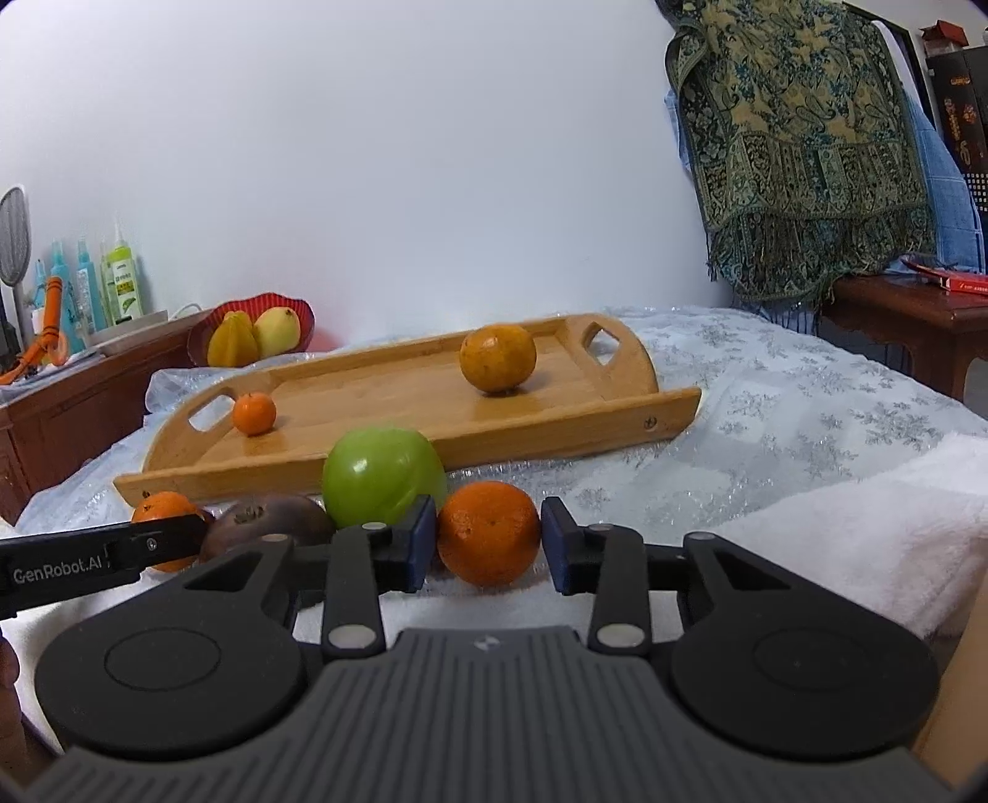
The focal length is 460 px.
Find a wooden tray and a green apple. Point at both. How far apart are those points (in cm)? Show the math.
Wooden tray: pixel (399, 383), depth ≈ 39.5 cm
Green apple: pixel (375, 469), depth ≈ 18.4 cm
Gap across the image ≈ 5.2 cm
Depth gap = 39.5 - 18.4 = 21.1 cm
Distance = sqrt(gap across the image^2 + depth gap^2) = sqrt(5.2^2 + 21.1^2) = 21.7 cm
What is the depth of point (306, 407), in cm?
37.5
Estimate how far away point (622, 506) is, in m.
0.20
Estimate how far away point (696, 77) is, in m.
0.61
